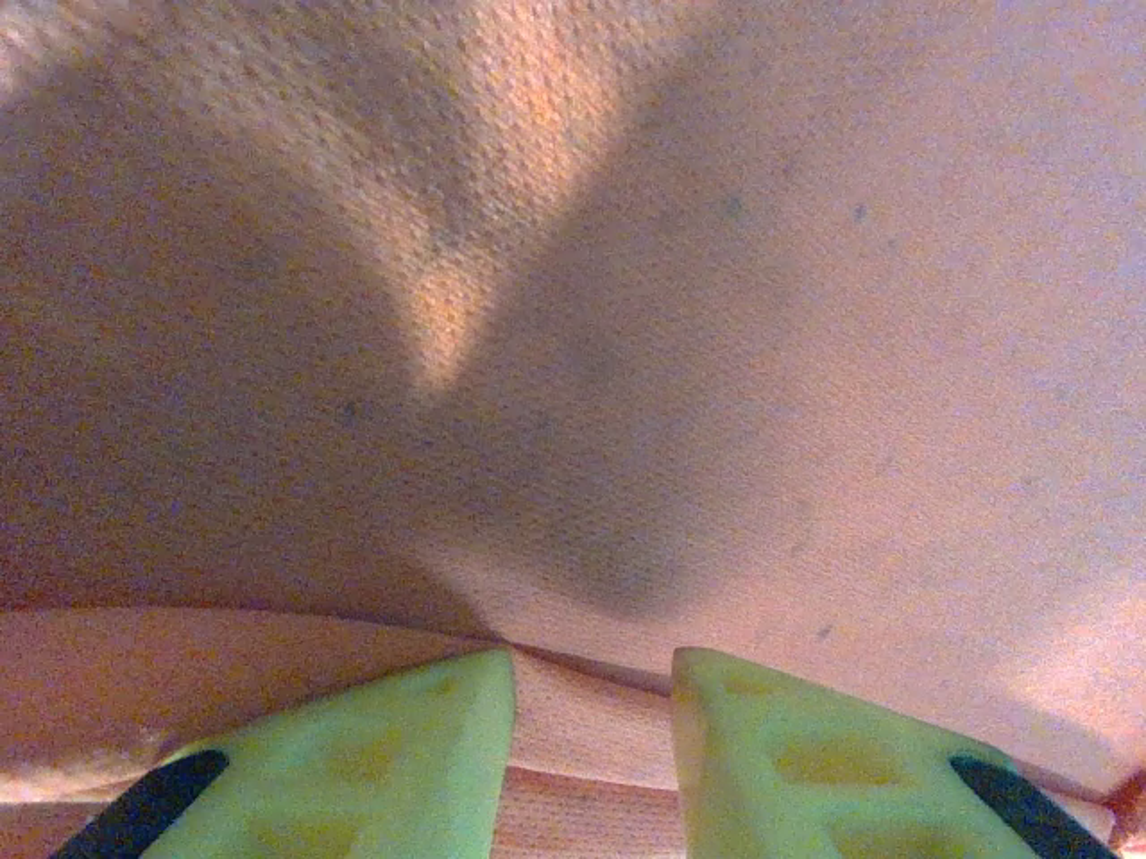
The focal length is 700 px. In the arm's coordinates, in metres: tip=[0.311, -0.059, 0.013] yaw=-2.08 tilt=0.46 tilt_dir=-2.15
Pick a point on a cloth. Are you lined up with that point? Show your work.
Cloth: pixel (615, 331)
Spot straight below the gripper: (566, 657)
Gap right in the picture ≈ 0.007 m
Gap up in the picture ≈ 0.046 m
Picture right, in the arm's axes = (cos(yaw), sin(yaw)) = (cos(-2.08), sin(-2.08)) = (-0.487, -0.873)
Picture up, in the arm's axes = (-sin(yaw), cos(yaw)) = (0.873, -0.487)
Move = gap right × picture right + gap up × picture up = 0.007 × (-0.487, -0.873) + 0.046 × (0.873, -0.487) = (0.037, -0.029) m
Target = tip + move = (0.311, -0.059) + (0.037, -0.029) = (0.348, -0.088) m
Length of the move = √(0.037² + (-0.029)²) = 0.047 m
Lined up (within 0.02 m)? 0.047 ≥ 0.02, so no
